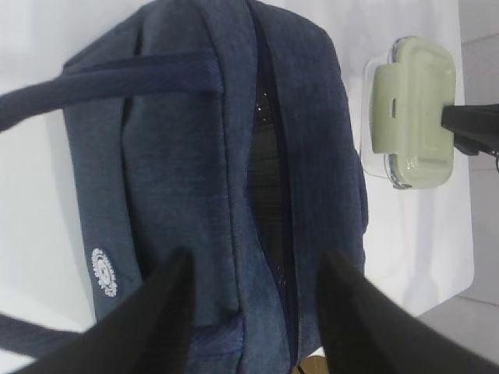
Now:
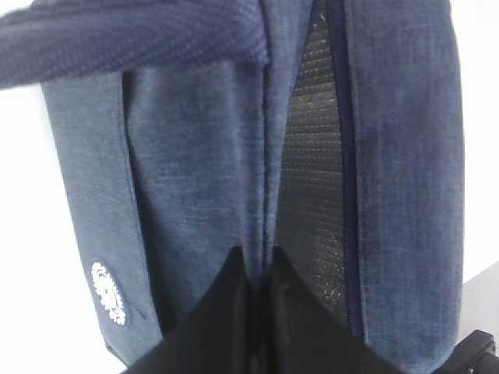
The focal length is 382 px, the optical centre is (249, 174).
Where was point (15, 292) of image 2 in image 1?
[33, 248]
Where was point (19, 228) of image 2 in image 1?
[41, 197]
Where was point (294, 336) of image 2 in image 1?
on the gripper
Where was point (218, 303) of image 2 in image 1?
on the gripper
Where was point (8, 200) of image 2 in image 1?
[34, 175]
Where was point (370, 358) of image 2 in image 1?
on the gripper
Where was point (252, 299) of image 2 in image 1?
on the gripper
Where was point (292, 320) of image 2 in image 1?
on the gripper
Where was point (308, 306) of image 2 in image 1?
on the gripper
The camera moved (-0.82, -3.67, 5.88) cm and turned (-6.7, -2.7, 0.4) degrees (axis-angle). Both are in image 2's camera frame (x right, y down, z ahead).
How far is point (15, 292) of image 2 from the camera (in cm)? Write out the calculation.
Same point in image 1: (33, 248)
Lens distortion: small
Corrected for the turn = (33, 248) rotated by (6.7, 2.7, -0.4) degrees = (60, 203)
Disparity in y = 203 - 292 = -89 px
Pixels from centre = 203 - 174 = 29 px
Depth = (focal length × move down - pixels from centre × move ahead) / disparity = (382 × (-3.67) - 29 × 5.88) / (-89) = (-1401.94 - 170.52) / (-89) = -1572.46 / (-89) = 17.7 cm
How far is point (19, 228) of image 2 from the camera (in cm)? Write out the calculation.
Same point in image 1: (41, 197)
Lens distortion: small
Corrected for the turn = (41, 197) rotated by (6.7, 2.7, -0.4) degrees = (64, 154)
Disparity in y = 154 - 228 = -74 px
Pixels from centre = 154 - 174 = -20 px
Depth = (focal length × move down - pixels from centre × move ahead) / disparity = (382 × (-3.67) - (-20) × 5.88) / (-74) = (-1401.94 - (-117.6)) / (-74) = -1284.34 / (-74) = 17.4 cm
